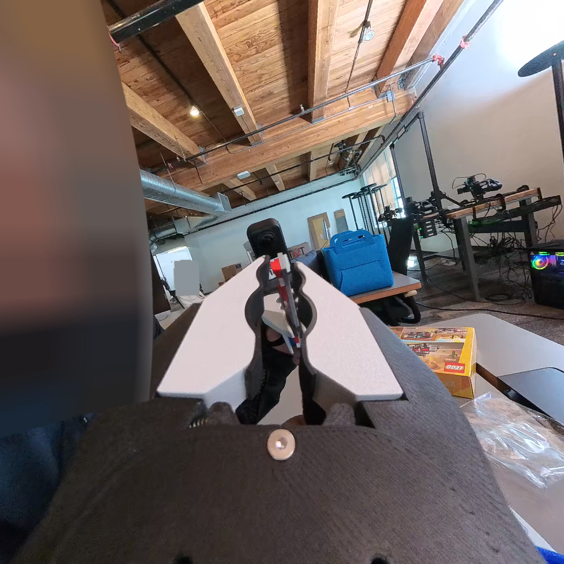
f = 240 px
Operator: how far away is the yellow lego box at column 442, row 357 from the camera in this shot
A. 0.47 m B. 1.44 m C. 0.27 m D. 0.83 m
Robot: A
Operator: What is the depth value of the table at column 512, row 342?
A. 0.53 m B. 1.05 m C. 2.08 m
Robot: A
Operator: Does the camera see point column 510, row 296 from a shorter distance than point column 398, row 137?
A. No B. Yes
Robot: B
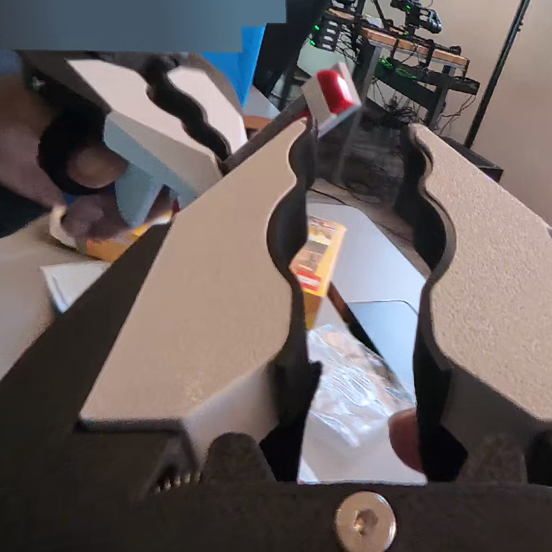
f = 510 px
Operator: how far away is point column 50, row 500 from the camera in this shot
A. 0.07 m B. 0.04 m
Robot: A
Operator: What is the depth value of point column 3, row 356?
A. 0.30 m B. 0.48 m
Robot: B
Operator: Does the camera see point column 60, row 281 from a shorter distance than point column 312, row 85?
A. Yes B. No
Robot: B
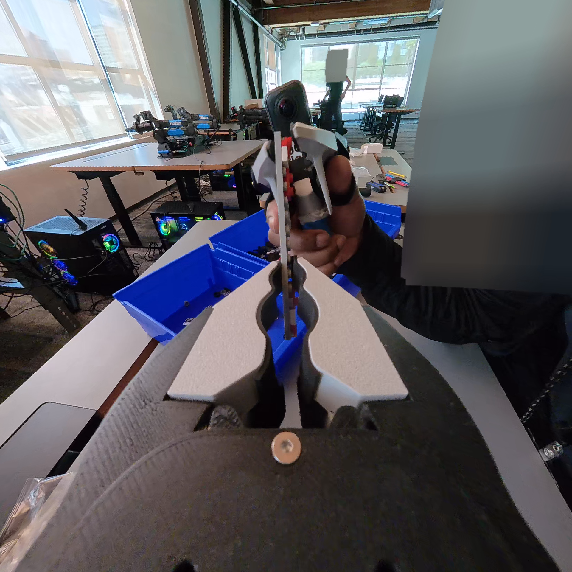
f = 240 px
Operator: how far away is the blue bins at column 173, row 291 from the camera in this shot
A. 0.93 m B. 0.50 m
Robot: B
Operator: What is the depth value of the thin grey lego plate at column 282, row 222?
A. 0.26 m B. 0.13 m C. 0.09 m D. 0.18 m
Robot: B
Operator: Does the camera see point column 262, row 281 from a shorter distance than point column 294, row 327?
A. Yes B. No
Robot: A
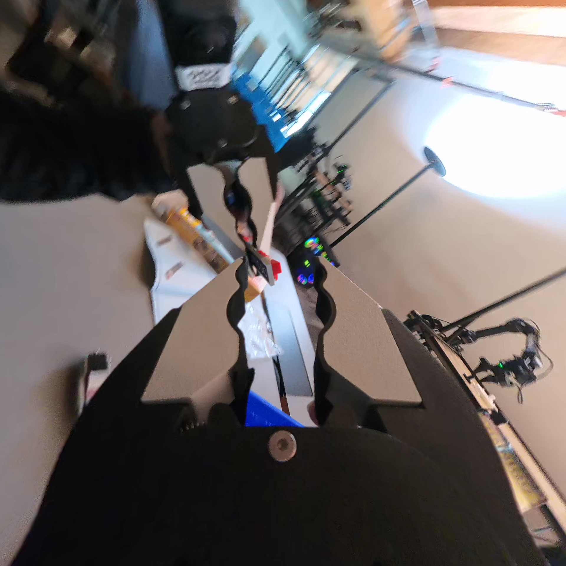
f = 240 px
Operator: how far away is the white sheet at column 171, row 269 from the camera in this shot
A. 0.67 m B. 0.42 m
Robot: B
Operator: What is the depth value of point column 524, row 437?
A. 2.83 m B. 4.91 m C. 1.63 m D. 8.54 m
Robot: C
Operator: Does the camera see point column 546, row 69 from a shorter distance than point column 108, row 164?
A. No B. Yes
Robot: A
